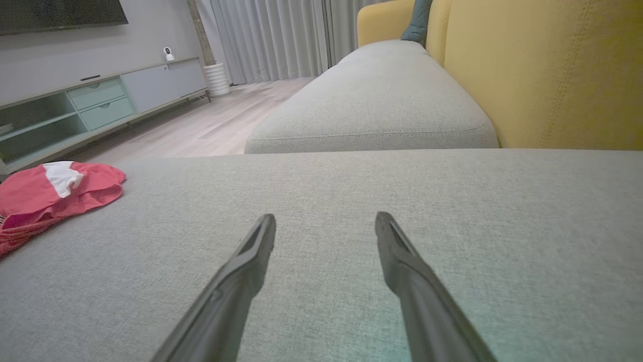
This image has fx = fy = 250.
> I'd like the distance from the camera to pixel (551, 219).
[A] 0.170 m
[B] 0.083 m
A
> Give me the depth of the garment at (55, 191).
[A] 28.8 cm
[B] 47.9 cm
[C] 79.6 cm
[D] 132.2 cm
A
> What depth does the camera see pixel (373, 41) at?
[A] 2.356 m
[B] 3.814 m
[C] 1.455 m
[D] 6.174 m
A
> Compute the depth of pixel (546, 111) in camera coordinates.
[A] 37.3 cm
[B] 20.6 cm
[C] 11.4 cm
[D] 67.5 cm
A
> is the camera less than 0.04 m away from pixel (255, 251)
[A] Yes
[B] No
B
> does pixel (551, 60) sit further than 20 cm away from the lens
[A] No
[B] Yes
B
